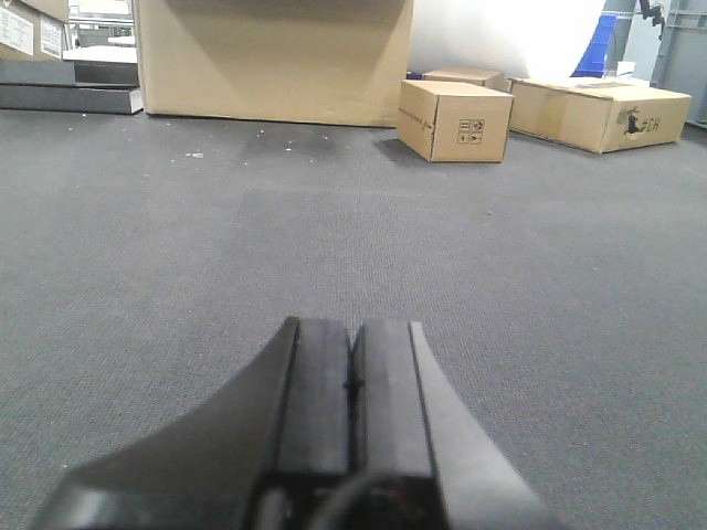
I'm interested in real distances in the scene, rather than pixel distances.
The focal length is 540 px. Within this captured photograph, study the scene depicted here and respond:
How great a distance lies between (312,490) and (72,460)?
0.232m

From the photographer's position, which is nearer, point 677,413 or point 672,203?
point 677,413

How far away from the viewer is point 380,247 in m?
0.496

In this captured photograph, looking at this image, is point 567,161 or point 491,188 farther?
point 567,161

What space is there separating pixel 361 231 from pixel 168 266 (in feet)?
0.606

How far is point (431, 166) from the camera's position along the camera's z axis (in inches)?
29.58

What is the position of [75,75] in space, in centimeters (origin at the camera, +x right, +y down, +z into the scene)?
(-46.2, -29.0, 96.6)

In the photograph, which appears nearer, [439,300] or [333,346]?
[333,346]

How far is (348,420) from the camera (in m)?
0.086

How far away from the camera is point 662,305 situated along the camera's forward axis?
1.400 ft

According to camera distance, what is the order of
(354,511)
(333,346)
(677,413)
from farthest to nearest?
(677,413) > (333,346) > (354,511)

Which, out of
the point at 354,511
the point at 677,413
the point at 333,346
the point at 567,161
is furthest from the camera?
the point at 567,161

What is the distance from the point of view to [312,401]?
8.9cm

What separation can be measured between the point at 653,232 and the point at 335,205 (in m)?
0.332

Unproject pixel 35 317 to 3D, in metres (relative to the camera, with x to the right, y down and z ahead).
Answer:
(-0.201, 0.051, 0.365)

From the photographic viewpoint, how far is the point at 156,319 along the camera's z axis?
36.9 centimetres

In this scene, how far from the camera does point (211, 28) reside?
0.879m

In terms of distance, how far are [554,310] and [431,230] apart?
16.2 centimetres

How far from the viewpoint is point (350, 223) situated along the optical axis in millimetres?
547

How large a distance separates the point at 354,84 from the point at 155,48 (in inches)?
12.87

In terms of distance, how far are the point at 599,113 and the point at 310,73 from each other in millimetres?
467

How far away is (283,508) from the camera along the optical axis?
69mm

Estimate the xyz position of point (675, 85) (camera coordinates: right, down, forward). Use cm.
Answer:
(71.9, -33.3, 117.7)
